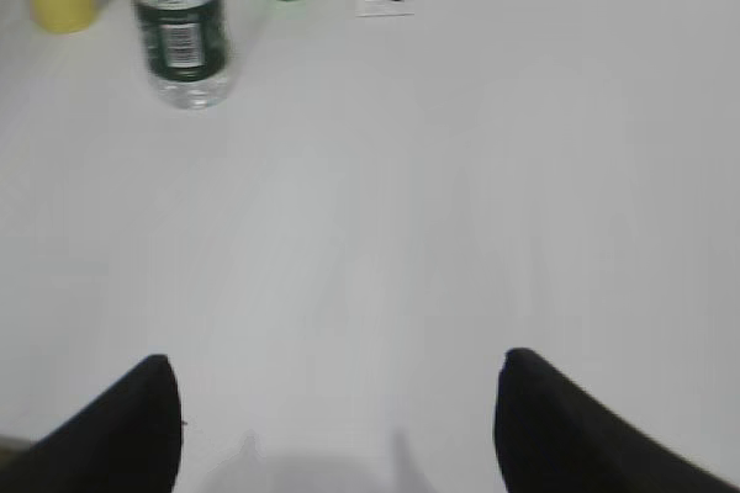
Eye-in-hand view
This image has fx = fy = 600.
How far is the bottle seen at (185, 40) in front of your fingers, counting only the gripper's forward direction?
about 31.5 centimetres
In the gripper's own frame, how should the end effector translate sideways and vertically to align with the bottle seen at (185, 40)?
9.3 centimetres to the left, 4.8 centimetres up
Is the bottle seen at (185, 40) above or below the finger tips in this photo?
above
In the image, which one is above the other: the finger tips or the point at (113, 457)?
the finger tips
